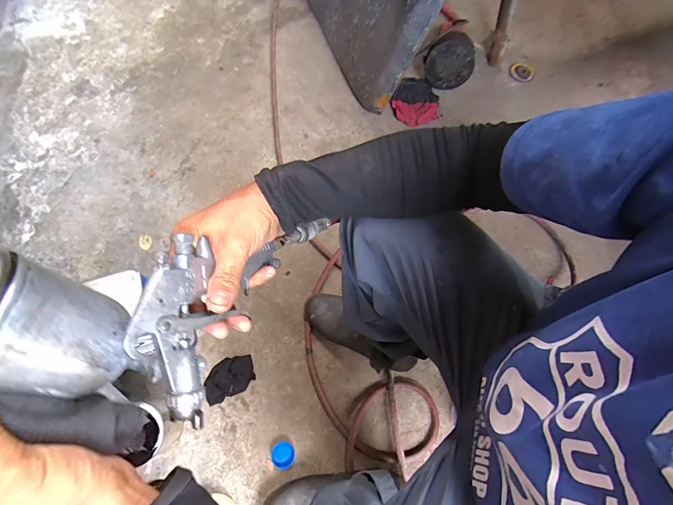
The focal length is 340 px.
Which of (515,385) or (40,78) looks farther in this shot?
(40,78)

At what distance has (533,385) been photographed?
250mm

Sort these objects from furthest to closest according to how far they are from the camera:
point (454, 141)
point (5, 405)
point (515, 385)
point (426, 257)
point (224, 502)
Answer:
point (224, 502), point (426, 257), point (454, 141), point (515, 385), point (5, 405)

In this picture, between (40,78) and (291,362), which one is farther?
(40,78)

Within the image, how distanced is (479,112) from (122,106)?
1007 millimetres

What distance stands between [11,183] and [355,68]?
2.873ft

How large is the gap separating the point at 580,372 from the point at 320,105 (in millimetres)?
885

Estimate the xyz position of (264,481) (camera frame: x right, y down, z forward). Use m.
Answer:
(-0.135, 0.433, 0.649)

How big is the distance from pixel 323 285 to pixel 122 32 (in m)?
0.917

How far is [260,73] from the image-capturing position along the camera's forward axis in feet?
3.094

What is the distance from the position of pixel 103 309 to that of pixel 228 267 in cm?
8.8

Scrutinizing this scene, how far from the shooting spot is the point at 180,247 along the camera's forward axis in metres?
0.258

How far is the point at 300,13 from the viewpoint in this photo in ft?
3.214

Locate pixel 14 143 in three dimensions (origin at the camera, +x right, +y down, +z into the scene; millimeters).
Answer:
(-790, -268, 842)

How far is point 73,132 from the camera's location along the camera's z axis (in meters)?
0.866

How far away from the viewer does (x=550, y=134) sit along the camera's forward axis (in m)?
0.244

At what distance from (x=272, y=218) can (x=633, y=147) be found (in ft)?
0.820

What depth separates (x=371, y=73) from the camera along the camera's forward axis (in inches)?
33.04

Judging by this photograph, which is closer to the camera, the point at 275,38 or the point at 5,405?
the point at 5,405

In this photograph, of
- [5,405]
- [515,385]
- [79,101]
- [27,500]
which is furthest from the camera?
[79,101]

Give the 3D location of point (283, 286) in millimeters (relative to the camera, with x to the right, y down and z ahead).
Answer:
(-121, 77, 783)

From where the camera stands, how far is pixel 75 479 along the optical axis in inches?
7.63

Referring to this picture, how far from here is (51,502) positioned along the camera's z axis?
0.600 ft
